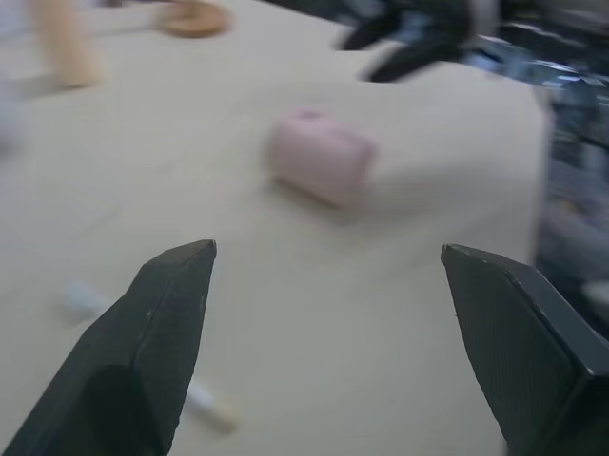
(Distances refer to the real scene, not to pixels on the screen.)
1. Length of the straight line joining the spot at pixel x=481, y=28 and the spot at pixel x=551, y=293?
30 centimetres
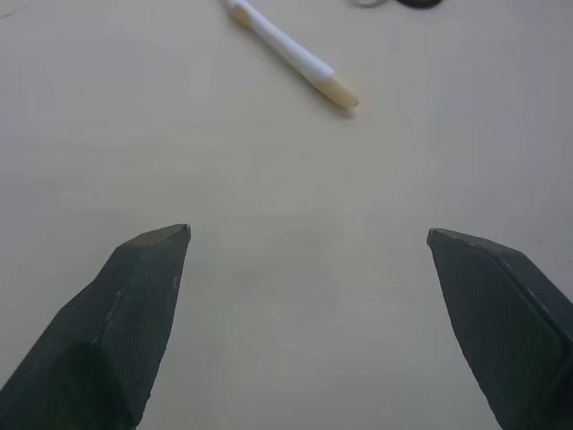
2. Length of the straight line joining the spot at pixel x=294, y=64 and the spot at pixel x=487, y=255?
17 centimetres
